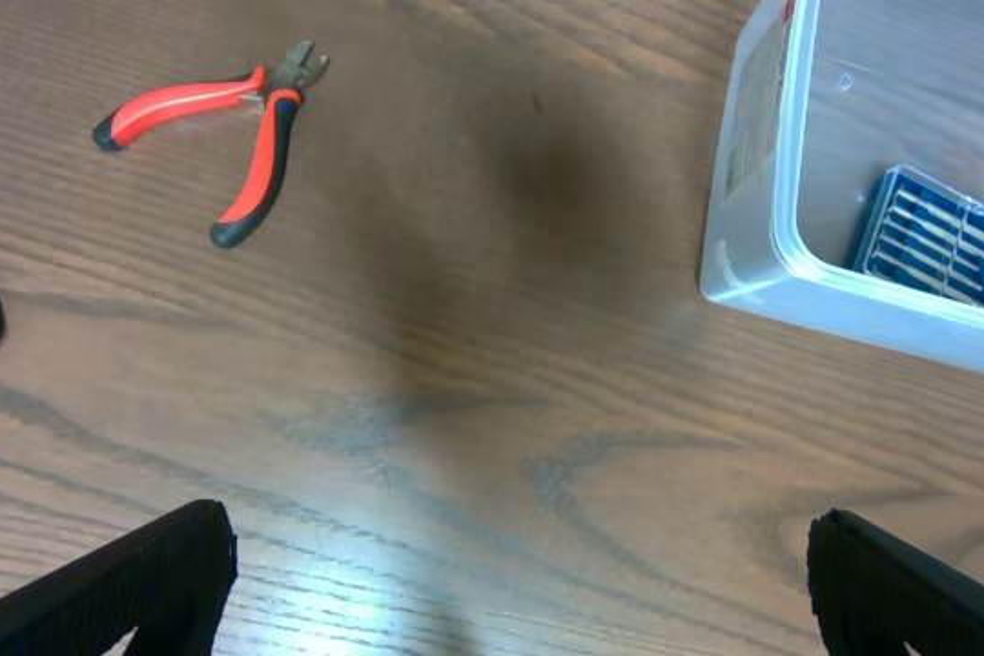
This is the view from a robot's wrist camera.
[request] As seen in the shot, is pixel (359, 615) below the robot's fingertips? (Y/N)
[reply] Y
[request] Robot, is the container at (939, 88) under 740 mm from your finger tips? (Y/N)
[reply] Y
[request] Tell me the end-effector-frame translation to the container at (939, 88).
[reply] 246 mm right, 48 mm up and 303 mm forward
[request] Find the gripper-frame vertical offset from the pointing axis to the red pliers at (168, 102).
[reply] 47 mm up
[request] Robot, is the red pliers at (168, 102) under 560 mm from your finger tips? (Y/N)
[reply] Y
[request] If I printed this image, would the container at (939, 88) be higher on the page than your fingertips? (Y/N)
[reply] Y
